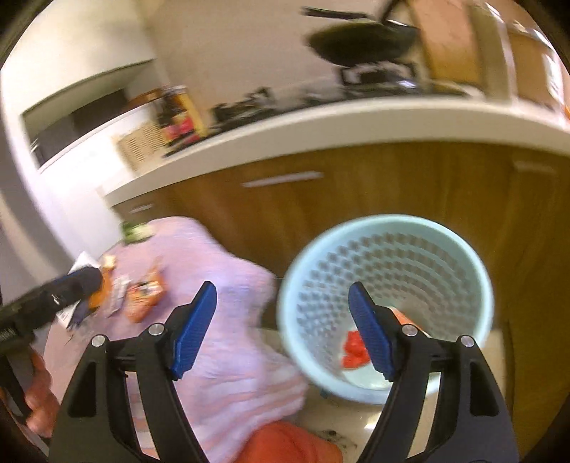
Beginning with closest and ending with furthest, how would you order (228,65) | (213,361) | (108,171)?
(213,361)
(108,171)
(228,65)

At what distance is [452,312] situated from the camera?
244mm

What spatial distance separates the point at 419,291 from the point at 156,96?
1142 mm

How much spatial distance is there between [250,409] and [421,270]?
1.108 ft

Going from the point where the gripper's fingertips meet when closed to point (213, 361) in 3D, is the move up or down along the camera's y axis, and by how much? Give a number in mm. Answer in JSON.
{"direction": "down", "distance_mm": 95}

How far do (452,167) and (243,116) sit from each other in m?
0.499

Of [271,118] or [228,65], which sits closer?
[271,118]

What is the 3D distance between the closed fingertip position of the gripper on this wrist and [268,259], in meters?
0.432

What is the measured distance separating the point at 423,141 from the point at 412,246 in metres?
0.167

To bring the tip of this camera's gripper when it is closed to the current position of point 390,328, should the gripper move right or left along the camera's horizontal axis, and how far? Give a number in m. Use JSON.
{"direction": "right", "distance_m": 0.042}

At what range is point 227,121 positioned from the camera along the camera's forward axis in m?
0.543

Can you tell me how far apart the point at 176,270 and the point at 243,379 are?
0.178m

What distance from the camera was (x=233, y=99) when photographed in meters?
0.839

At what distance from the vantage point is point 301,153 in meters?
0.333

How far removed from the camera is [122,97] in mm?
854

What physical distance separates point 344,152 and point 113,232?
0.817 meters

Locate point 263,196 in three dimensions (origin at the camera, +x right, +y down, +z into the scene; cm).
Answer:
(-4.0, -6.9, 42.2)

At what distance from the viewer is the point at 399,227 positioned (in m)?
0.311

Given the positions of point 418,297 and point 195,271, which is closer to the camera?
point 195,271

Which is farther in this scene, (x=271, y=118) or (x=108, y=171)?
(x=108, y=171)

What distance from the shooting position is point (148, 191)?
0.502m

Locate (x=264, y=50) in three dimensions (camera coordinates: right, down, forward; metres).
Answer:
(-0.079, -0.722, 0.651)

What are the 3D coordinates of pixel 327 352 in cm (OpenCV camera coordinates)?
(7.6, 21.2, 33.9)

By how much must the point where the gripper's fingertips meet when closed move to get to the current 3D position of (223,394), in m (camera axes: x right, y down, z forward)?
(-0.065, 0.135, 0.049)

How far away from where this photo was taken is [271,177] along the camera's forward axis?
1.256 ft

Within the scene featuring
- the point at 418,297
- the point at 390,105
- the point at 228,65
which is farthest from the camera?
the point at 228,65

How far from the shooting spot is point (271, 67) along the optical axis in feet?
2.293
